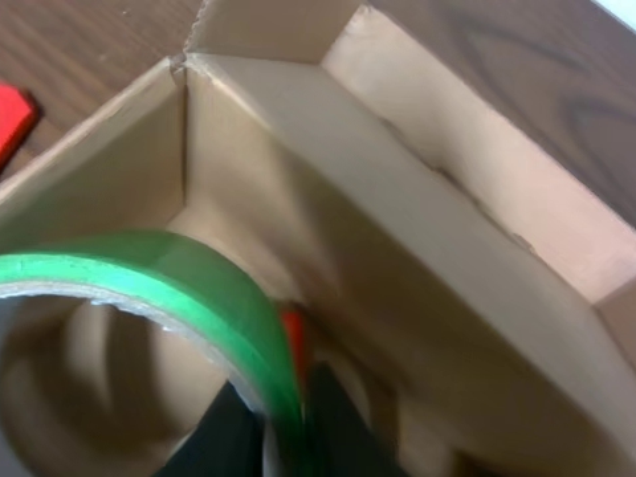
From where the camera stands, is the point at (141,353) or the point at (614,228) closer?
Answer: point at (141,353)
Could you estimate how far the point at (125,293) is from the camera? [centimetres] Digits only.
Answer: 6.8
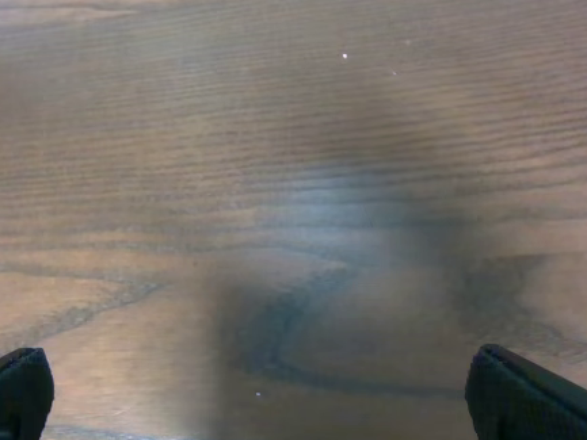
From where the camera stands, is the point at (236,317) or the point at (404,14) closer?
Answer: point at (236,317)
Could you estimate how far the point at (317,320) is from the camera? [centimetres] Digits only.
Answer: 18.1
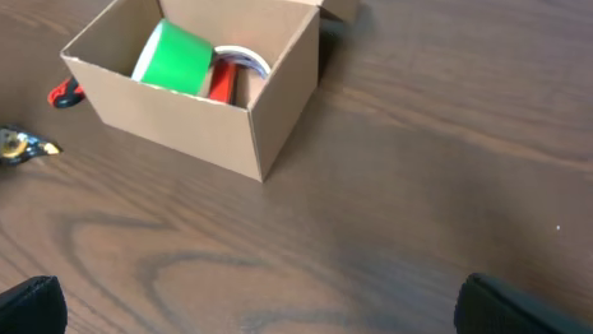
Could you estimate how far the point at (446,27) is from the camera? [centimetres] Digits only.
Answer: 49.1
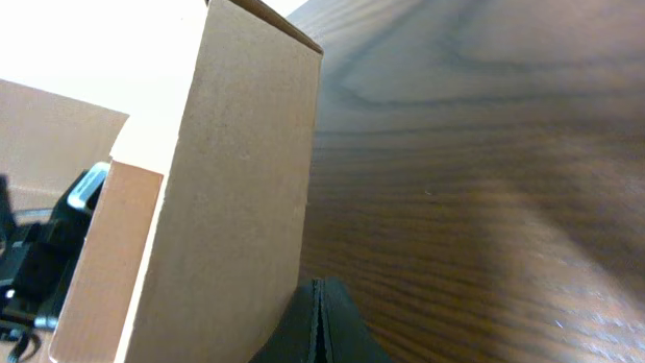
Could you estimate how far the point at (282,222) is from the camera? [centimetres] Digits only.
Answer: 8.9
